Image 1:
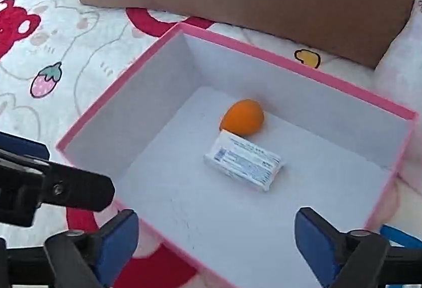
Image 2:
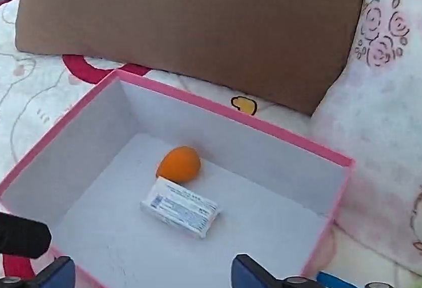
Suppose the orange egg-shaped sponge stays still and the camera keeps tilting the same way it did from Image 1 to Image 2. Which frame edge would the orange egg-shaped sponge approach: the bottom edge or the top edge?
The bottom edge

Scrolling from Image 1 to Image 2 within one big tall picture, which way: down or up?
Up

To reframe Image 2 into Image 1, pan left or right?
Left

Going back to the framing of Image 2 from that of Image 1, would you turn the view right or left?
Right

